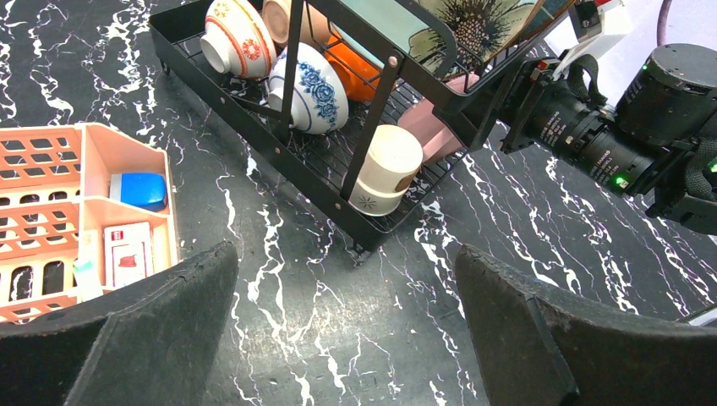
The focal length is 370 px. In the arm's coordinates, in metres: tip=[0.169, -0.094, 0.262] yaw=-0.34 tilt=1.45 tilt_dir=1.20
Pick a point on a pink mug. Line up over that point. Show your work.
Pink mug: at (439, 141)
Spot straight below the gripper: (284, 358)
Offset right in the picture ≈ 0.144 m
Offset up in the picture ≈ 0.224 m
Picture right, in the arm's axes = (cos(yaw), sin(yaw)) = (cos(-0.34), sin(-0.34)) = (0.943, -0.333)
Picture up, in the arm's axes = (-sin(yaw), cos(yaw)) = (0.333, 0.943)
Move = offset right · picture right + offset up · picture up = 0.144 · (0.943, -0.333) + 0.224 · (0.333, 0.943) = (0.210, 0.163) m
New position = tip + move = (0.169, -0.094) + (0.210, 0.163) = (0.379, 0.069) m
Length of the move = √(0.210² + 0.163²) = 0.266 m
Lined up before moving (within 0.02 m)? 0.266 ≥ 0.02, so no
